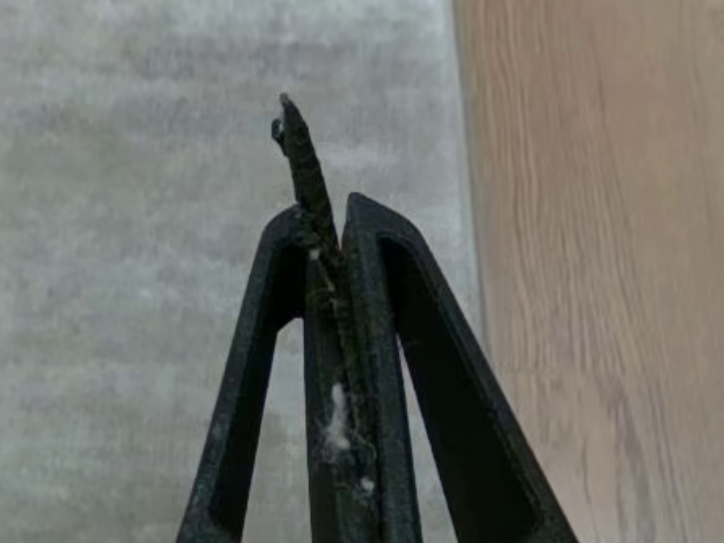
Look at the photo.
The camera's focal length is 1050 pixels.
Find the distance between the spot at (572, 138) and the camera. A rough figure will do. Write numbers in words. ninety-nine centimetres
For the log: distance between the spot at (120, 435) and the spot at (642, 68)? A rough figure will do. Write numbers in words. sixty-one centimetres
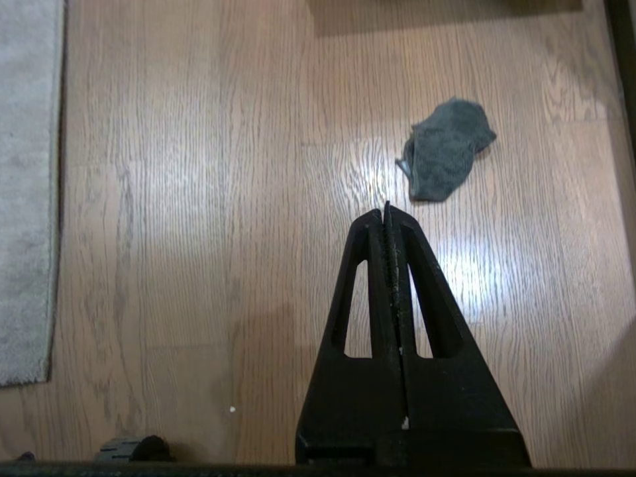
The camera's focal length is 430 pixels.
Find the distance between the cloth at (444, 159) and the camera. A rough figure will do. Write numbers in words. sixty centimetres
For the log: distance between the cloth at (444, 159) and the spot at (137, 328)? A rough figure will do. Write numbers in words. fifty-one centimetres
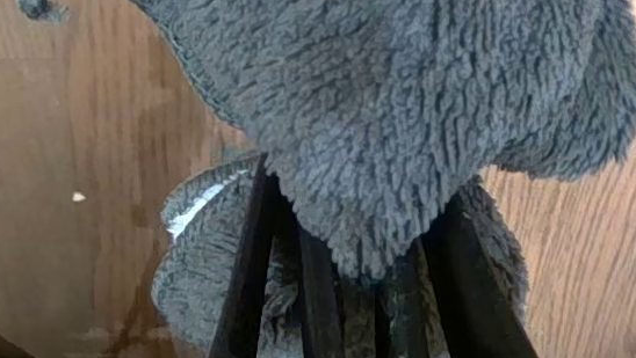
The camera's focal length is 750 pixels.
Find the distance between the spot at (76, 271) and the camera. A rough figure will do. Write numbers in words. fifty-one centimetres
For the log: distance between the spot at (141, 309) and the spot at (156, 112)? A rough figure will do. Write numbers in words. fifteen centimetres
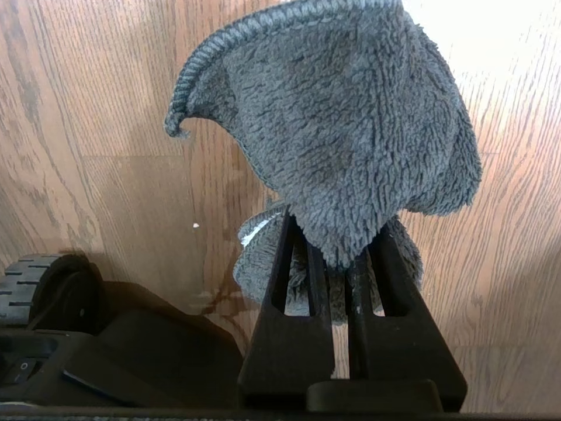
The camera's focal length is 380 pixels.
Find the distance between the spot at (540, 99) and the camera. A rough figure will do. Write numbers in words. forty centimetres
For the log: distance between the spot at (21, 338) and the spot at (540, 264)? A rough figure will do. Write numbers in words. sixty-one centimetres
